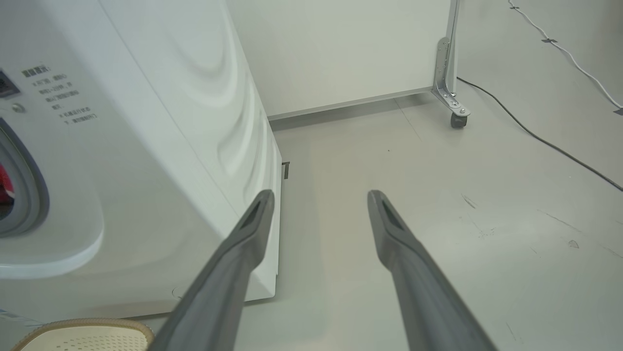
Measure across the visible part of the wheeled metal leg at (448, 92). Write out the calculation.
Real size ≈ 26.2 cm
Opposite edges: (437, 51), (458, 127)
Size in the image = √((458 − 437)² + (127 − 51)²) = 79 px
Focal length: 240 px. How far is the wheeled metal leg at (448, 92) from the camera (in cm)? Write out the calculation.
Depth = focal length × real size ÷ size in the image = 240 × 26.2 ÷ 79 = 79.6 cm
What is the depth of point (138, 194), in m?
0.252
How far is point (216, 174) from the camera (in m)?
0.331
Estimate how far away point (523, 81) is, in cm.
91.9
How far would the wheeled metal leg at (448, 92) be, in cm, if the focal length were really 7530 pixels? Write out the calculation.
Depth = focal length × real size ÷ size in the image = 7530 × 26.2 ÷ 79 = 2497.3 cm
